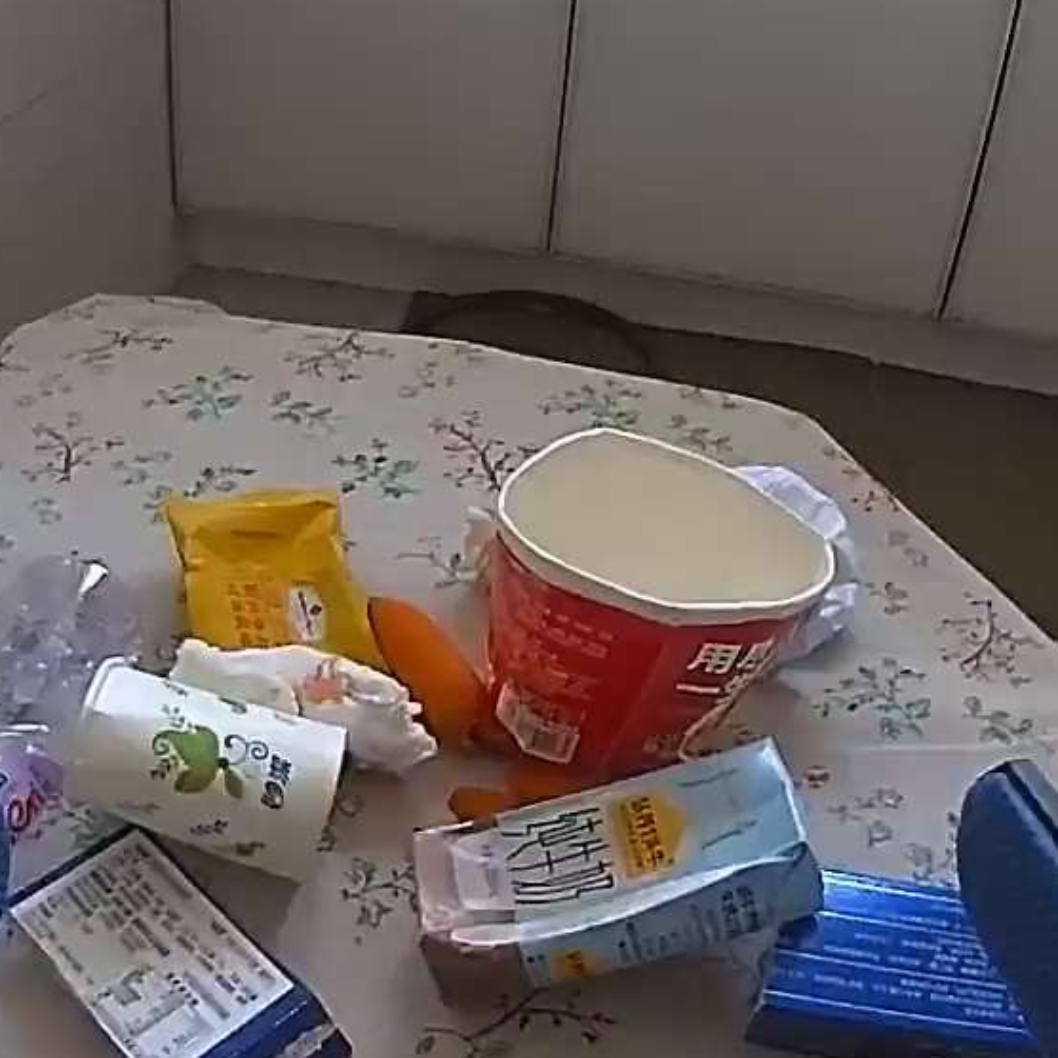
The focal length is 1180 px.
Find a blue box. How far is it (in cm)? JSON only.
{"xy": [885, 977], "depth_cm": 31.4}
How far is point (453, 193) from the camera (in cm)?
116.3
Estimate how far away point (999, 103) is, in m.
1.002
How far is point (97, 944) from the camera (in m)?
0.328
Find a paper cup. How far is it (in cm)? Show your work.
Position in the image: (229, 779)
Edge pixels: (73, 731), (329, 806)
Apparent size = √((329 − 73)² + (806 − 731)²) = 267 px
Actual size ≈ 8.2 cm
Depth = focal length × actual size / apparent size = 1180 × 8.2 / 267 = 36.2 cm
